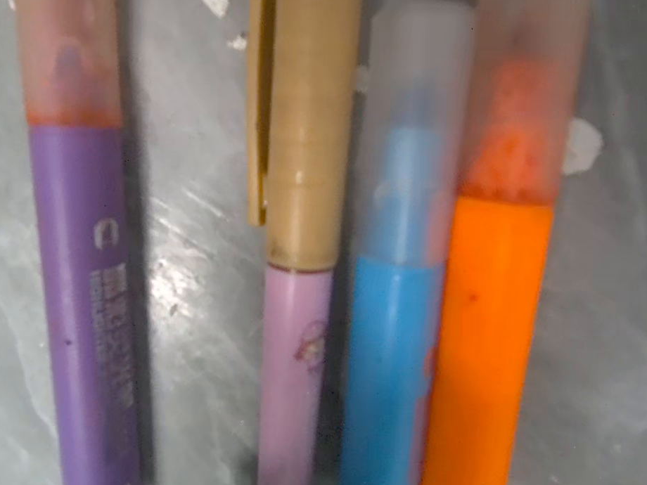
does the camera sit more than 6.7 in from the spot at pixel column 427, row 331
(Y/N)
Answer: N
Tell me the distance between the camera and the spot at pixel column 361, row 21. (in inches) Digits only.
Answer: 3.3
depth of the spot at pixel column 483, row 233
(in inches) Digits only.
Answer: 3.1
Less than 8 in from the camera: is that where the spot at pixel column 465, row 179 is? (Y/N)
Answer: Y
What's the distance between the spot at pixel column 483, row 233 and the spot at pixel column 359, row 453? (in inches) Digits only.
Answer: 1.6
